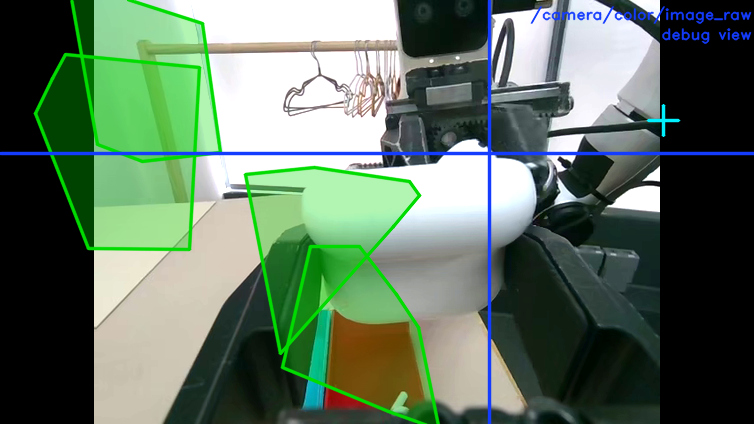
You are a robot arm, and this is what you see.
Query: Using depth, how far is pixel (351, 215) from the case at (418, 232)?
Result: 0.6 inches
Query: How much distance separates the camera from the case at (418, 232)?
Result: 3.0 inches
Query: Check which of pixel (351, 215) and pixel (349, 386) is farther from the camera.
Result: pixel (349, 386)
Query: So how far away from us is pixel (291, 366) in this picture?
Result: 2.6 inches
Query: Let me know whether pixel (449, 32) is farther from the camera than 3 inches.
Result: yes
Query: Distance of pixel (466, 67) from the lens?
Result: 6.1 inches
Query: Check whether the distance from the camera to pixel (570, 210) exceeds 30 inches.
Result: no
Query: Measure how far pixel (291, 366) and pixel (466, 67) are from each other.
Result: 5.6 inches
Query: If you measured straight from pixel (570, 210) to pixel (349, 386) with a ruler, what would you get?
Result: 10.0 inches
